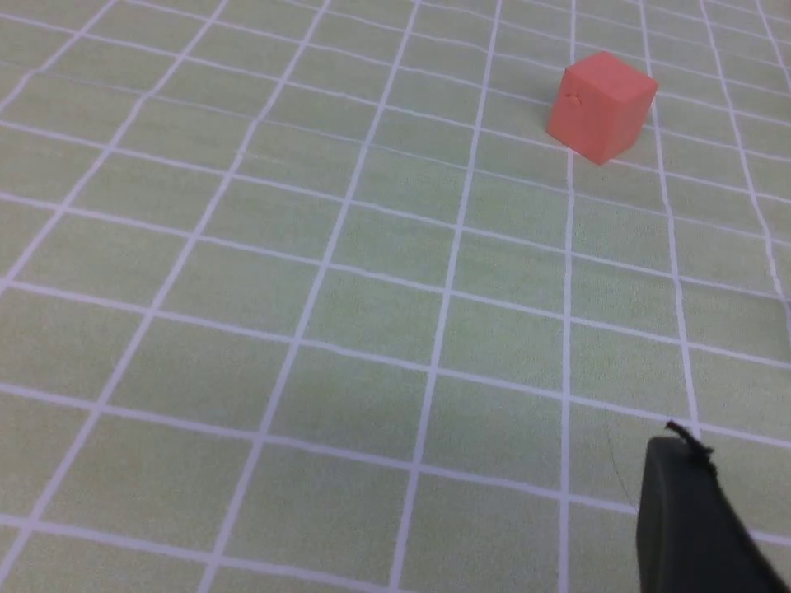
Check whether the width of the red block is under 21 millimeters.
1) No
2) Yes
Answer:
1
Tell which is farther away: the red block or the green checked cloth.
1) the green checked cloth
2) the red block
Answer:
2
